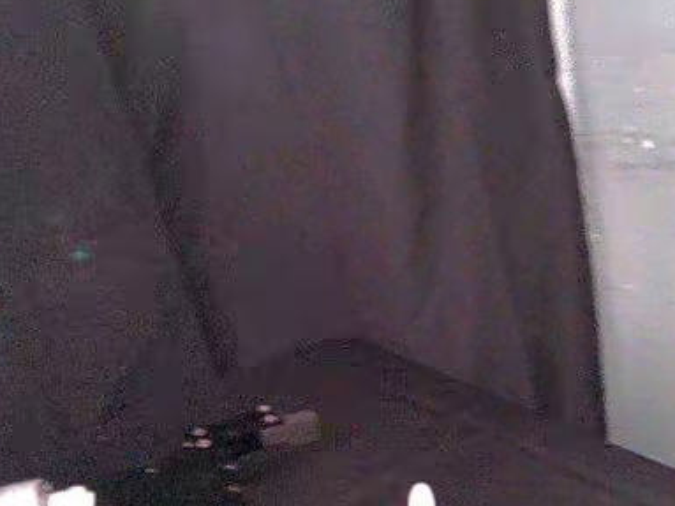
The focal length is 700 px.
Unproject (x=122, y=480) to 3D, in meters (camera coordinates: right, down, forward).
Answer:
(-0.118, 0.126, 0.380)

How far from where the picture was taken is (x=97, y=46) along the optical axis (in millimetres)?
741

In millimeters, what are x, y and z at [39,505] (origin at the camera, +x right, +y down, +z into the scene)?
(-152, 129, 352)

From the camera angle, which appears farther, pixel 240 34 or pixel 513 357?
pixel 513 357

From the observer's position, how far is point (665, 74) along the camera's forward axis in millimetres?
736

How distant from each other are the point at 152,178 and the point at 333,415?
331 millimetres

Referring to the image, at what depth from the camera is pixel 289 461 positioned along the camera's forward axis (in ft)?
2.032

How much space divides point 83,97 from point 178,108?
3.86 inches

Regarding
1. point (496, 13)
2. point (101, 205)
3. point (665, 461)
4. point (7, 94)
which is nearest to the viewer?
point (7, 94)

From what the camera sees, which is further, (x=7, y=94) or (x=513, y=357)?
(x=513, y=357)

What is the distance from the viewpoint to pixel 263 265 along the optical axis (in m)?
0.858

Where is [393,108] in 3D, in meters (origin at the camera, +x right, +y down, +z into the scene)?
(0.068, -0.171, 0.844)

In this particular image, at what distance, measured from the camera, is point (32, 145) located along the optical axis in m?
0.731

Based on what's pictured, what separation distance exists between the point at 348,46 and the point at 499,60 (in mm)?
179

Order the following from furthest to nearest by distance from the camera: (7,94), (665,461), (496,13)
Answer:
(665,461) → (496,13) → (7,94)

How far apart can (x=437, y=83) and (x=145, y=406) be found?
517mm

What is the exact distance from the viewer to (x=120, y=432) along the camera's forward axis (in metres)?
0.773

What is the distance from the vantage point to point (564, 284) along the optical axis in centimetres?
86.8

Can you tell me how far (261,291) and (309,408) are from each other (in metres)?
0.198

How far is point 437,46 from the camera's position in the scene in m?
0.832

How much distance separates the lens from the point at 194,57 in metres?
0.784

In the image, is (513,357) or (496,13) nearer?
(496,13)

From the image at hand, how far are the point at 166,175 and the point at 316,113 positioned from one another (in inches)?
7.34
